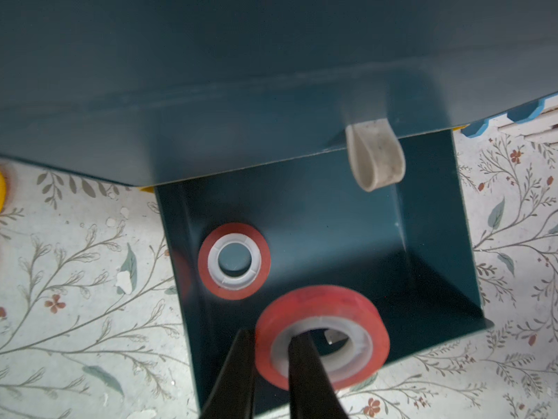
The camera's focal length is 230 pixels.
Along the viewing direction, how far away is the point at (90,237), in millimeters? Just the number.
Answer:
171
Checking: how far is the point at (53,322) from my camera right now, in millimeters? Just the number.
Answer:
166
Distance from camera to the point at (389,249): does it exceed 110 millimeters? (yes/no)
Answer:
yes
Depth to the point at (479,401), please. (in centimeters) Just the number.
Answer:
21.9
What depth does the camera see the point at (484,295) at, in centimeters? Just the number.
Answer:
22.2
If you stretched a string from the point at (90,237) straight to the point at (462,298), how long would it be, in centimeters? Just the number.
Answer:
27.3
